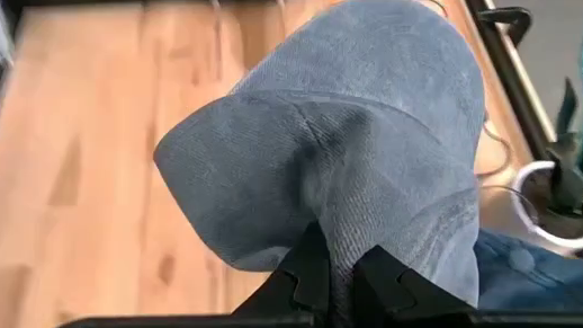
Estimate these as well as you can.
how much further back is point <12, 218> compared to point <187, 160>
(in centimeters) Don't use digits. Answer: Thirty-four centimetres
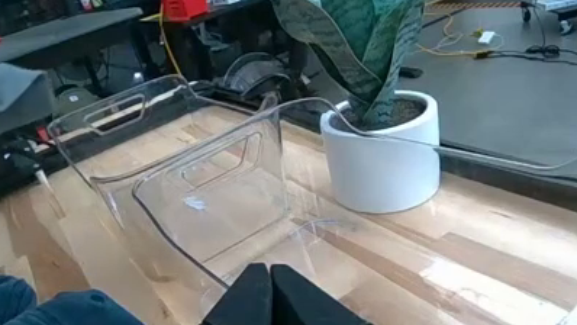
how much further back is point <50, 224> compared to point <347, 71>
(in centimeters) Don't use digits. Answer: Fifteen centimetres
